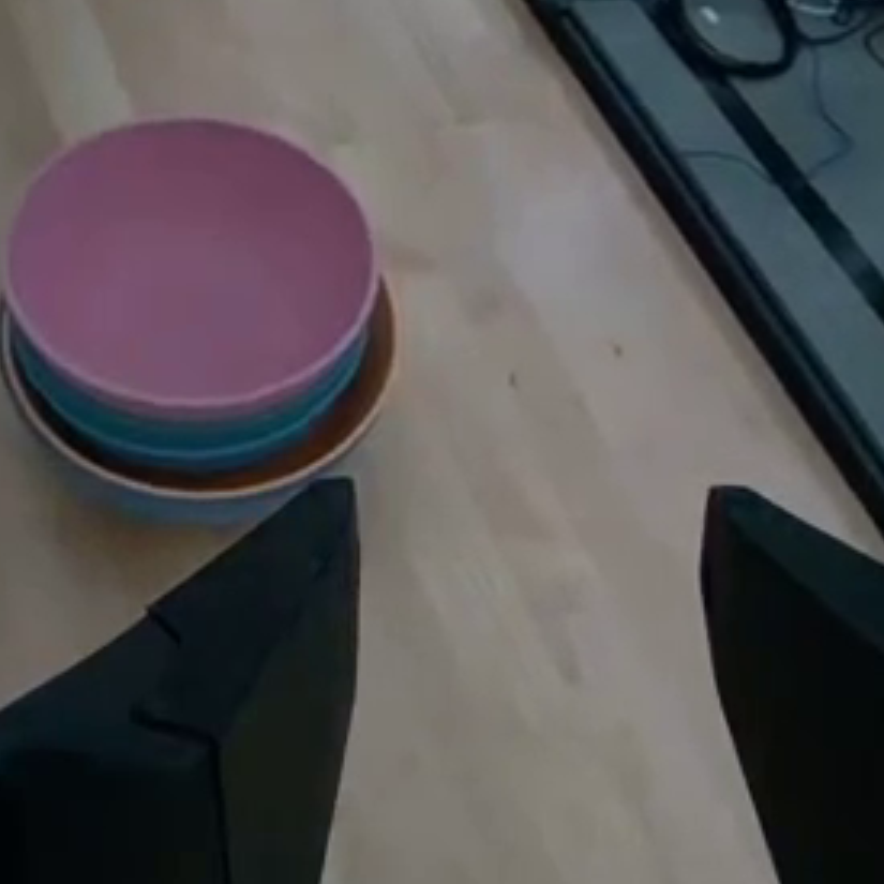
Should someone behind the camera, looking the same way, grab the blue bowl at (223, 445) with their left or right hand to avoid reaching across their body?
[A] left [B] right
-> A
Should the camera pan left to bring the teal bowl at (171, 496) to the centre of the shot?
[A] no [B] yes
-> B
